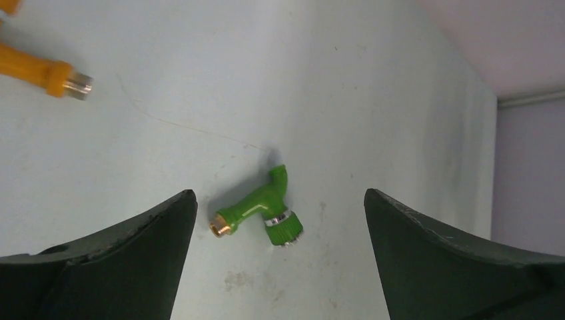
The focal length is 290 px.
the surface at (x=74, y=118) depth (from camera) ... 227 mm
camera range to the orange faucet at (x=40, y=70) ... 200 mm
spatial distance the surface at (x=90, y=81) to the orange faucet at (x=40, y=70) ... 33 mm
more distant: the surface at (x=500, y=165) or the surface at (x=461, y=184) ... the surface at (x=500, y=165)
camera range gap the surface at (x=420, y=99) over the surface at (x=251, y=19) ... 224 mm
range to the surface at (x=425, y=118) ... 562 mm
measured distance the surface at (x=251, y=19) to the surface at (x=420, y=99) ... 378 mm
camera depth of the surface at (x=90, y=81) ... 228 mm
